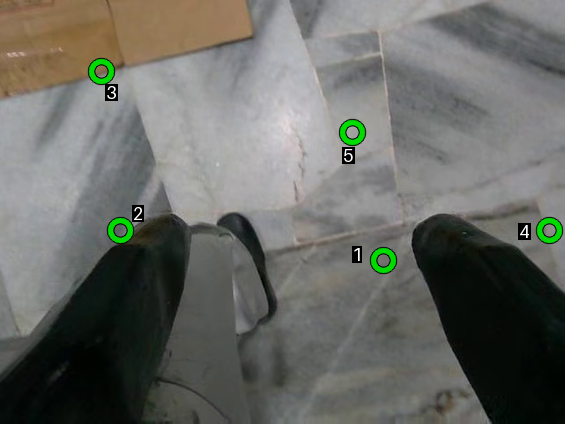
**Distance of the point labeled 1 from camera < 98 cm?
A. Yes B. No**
A

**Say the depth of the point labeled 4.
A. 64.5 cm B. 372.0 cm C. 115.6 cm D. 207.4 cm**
A

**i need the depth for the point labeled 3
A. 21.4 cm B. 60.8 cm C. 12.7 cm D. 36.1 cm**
B

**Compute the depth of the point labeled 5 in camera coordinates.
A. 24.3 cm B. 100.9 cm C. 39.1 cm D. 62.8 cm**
D

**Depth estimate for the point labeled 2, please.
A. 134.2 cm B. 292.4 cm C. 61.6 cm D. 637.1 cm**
C

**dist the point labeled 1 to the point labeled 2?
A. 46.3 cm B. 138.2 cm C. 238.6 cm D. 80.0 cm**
A

